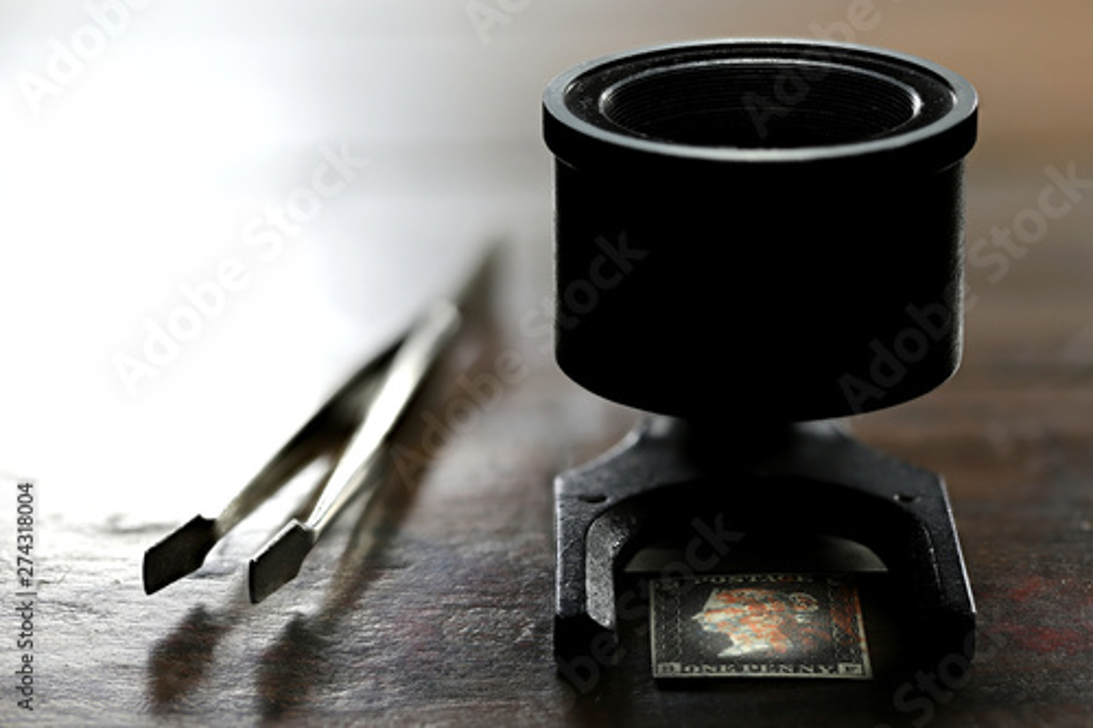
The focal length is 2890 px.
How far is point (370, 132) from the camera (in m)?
0.367
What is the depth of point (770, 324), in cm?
23.9
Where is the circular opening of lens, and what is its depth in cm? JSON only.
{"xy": [759, 103], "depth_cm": 26.0}
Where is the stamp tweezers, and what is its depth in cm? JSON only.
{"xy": [304, 447], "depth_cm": 28.2}
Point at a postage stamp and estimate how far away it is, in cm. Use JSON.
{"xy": [759, 626], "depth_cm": 24.7}
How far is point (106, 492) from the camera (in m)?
0.275
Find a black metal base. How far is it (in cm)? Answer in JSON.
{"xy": [757, 506], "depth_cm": 26.4}
